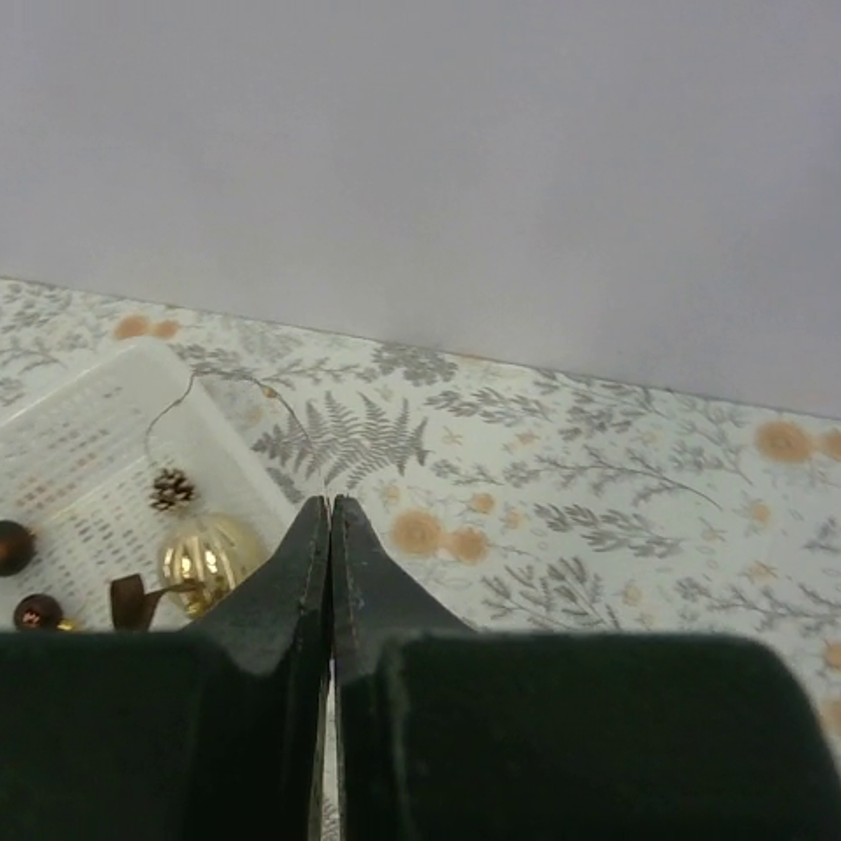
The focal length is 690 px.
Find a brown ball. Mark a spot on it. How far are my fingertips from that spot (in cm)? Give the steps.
Where the fingertips would meet: pixel (328, 517), depth ≈ 14.9 cm
Brown ball: pixel (4, 544), depth ≈ 55.6 cm
Forward = object depth − fingertip depth = 55.6 − 14.9 = 40.7 cm
Right of the fingertips ≈ -26.9 cm
Down from the fingertips ≈ 7.5 cm
Total distance = √(forward² + right² + down²) = √(40.7² + (-26.9)² + 7.5²) = 49.4 cm
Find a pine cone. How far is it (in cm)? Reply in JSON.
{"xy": [172, 491], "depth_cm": 56.4}
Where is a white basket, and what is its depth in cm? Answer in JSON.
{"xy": [67, 468], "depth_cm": 60.2}
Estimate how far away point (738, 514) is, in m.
0.50
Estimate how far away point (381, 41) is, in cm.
40.1
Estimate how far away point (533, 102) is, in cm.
40.1
